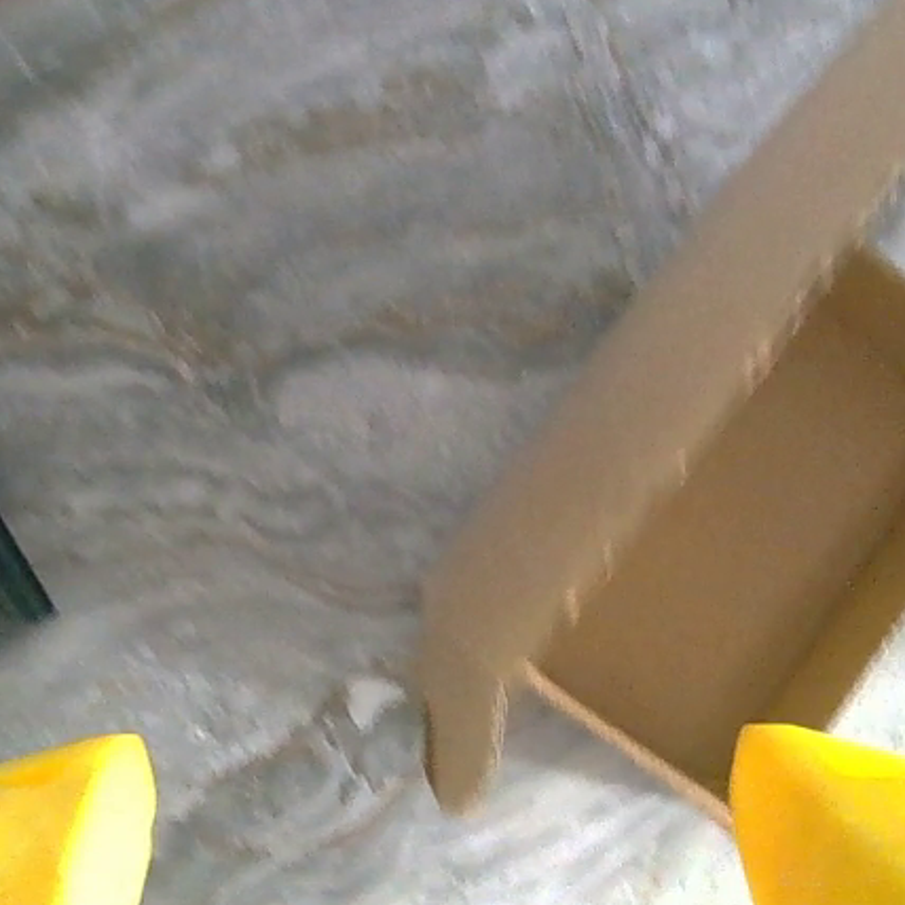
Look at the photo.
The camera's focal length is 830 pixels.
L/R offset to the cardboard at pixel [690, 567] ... 4.0 inches right
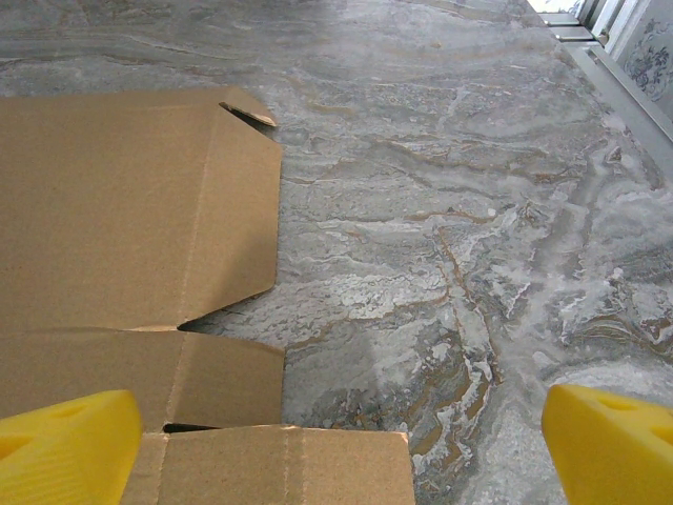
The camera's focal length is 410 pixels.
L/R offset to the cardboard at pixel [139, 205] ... 3.8 inches left
